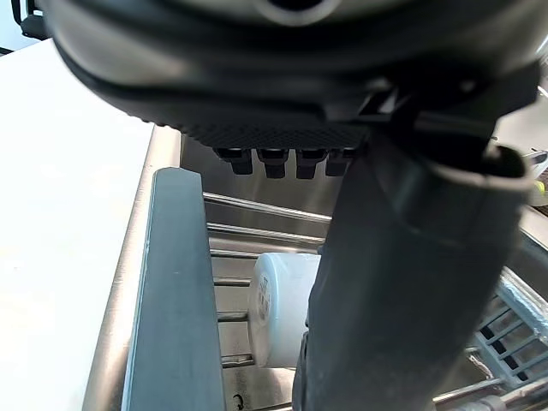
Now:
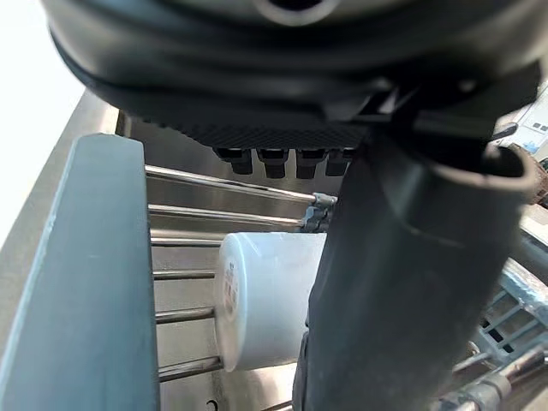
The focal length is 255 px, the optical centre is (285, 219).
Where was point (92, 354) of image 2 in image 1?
[181, 341]
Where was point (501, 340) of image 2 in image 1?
[516, 367]
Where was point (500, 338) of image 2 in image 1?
[515, 366]
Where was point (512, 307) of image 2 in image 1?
[527, 337]
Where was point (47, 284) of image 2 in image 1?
[151, 292]
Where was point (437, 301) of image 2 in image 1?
on the gripper
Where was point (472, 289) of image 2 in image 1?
on the gripper
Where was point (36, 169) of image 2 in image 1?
[129, 200]
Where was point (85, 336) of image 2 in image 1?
[176, 329]
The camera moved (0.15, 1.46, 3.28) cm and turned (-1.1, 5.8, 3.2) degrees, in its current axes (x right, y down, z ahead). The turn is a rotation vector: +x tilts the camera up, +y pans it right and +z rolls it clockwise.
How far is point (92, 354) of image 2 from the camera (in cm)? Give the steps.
Same point in image 1: (181, 341)
Lens distortion: small
With the camera's turn undone = (181, 341) rotated by (1.1, -5.8, -3.2) degrees = (158, 347)
Parallax in x = 158 - 92 = 66 px
Pixels from centre = 158 - 285 = -127 px
Depth = (focal length * move right - pixels from centre * move ahead) / parallax = (255 * 0.15 - (-127) * 3.28) / 66 = (38.25 - (-416.56)) / 66 = 454.81 / 66 = 6.9 cm
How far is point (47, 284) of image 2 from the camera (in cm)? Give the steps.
Same point in image 1: (151, 292)
Lens distortion: small
With the camera's turn undone = (151, 292) rotated by (1.1, -5.8, -3.2) degrees = (122, 299)
Parallax in x = 122 - 47 = 75 px
Pixels from centre = 122 - 285 = -163 px
Depth = (focal length * move right - pixels from centre * move ahead) / parallax = (255 * 0.15 - (-163) * 3.28) / 75 = (38.25 - (-534.64)) / 75 = 572.89 / 75 = 7.6 cm
